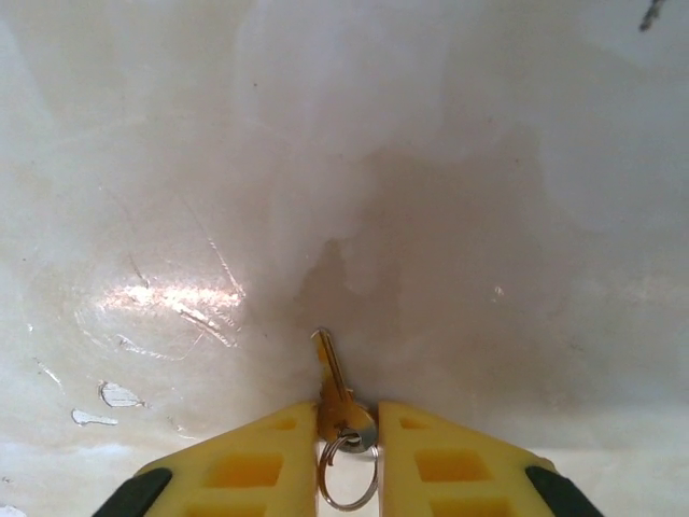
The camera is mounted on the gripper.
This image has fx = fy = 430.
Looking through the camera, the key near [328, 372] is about 3.4 inches away.
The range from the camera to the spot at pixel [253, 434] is 2.9 inches.
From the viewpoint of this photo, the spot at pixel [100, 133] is 2.8 inches away.
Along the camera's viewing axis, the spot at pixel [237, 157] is 2.8 inches out.
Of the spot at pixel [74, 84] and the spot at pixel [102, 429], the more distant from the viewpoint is the spot at pixel [102, 429].
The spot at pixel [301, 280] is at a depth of 3.2 inches.
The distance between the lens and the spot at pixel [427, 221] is 2.9 inches.
